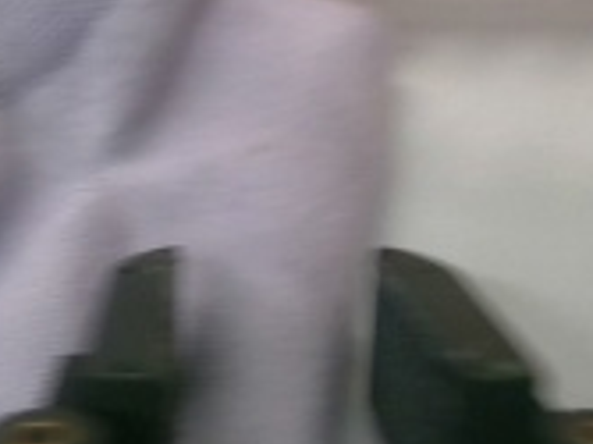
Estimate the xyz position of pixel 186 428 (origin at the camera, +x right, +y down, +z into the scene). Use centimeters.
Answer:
(-1.3, 2.4, 8.9)

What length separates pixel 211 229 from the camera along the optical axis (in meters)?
0.112

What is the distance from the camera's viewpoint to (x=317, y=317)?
0.097 metres

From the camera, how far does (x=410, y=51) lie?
0.150m

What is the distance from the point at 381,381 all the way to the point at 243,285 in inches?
0.88

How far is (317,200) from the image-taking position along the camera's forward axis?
0.111m

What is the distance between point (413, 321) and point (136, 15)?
3.12 inches

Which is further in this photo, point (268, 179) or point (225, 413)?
point (268, 179)

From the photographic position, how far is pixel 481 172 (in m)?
0.131

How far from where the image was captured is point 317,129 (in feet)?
0.404

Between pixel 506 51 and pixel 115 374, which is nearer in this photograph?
pixel 115 374

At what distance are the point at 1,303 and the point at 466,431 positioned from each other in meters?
0.072

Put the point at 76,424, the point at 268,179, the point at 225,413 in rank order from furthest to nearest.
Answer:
1. the point at 268,179
2. the point at 225,413
3. the point at 76,424

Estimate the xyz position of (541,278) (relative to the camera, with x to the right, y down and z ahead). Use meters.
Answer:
(0.036, 0.009, 0.117)

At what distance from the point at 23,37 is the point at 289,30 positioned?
0.159 feet

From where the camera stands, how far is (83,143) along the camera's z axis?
0.130m

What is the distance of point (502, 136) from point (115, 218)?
0.066 meters

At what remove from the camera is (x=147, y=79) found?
13.4 centimetres

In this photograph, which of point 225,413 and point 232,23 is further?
point 232,23

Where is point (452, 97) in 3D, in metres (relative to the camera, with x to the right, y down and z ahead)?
(0.027, -0.022, 0.141)

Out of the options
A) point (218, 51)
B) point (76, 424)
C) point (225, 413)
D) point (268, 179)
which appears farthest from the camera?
point (218, 51)

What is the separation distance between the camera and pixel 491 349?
0.074 metres
